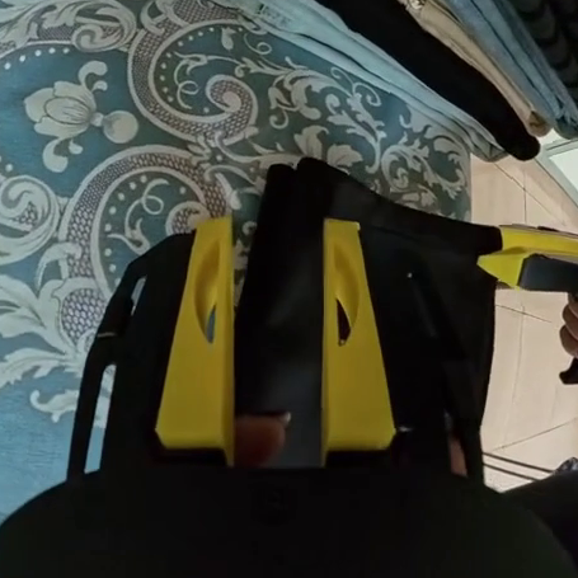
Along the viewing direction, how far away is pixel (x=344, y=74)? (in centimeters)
roughly 23.4cm
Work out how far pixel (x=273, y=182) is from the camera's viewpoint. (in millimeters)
roughly 200mm
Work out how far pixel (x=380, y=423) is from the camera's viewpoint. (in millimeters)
roughly 69mm
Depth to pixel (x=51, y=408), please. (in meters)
roughly 0.143m
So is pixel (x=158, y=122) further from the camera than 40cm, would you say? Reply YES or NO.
NO
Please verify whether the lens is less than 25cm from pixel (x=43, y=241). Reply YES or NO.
YES
